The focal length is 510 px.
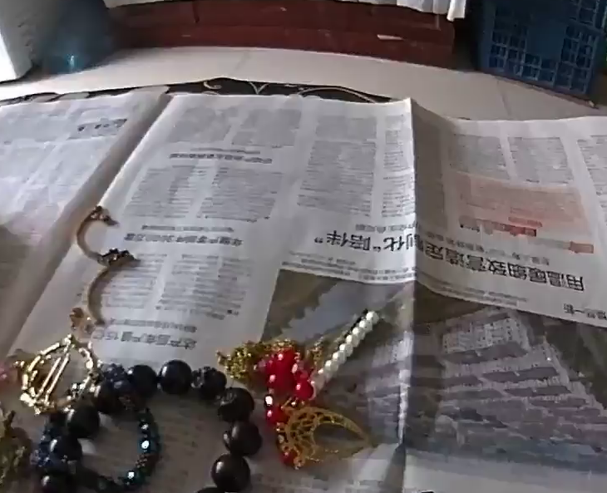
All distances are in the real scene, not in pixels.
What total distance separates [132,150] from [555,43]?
152.6cm

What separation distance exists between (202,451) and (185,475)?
12mm

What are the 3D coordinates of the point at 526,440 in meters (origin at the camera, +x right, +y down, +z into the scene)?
(0.098, 0.075, 0.192)

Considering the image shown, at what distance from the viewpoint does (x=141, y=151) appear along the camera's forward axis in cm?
34.3

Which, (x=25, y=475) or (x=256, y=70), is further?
(x=256, y=70)

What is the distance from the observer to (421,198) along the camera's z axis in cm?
29.7

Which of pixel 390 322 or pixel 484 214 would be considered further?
pixel 484 214

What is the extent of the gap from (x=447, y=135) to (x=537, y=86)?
4.642 ft

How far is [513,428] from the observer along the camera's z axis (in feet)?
0.64

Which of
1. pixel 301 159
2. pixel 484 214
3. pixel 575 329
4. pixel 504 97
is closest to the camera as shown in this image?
pixel 575 329

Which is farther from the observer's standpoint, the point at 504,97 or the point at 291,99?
the point at 504,97

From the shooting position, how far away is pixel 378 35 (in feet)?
4.90

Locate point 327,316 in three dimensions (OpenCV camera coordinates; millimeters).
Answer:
(11, 32, 238)

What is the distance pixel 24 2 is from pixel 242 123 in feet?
5.40

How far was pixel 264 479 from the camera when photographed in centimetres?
17.6

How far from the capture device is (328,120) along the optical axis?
1.210ft

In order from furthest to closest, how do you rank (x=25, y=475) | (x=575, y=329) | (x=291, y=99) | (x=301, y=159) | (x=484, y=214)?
(x=291, y=99), (x=301, y=159), (x=484, y=214), (x=575, y=329), (x=25, y=475)

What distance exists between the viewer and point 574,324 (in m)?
0.24

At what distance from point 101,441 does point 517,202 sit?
27.4 centimetres

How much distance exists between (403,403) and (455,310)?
0.06 meters

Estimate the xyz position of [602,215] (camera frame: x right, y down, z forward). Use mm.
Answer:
(192, -30, 290)

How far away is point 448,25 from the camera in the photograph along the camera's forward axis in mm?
1415

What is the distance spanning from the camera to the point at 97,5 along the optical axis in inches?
64.64
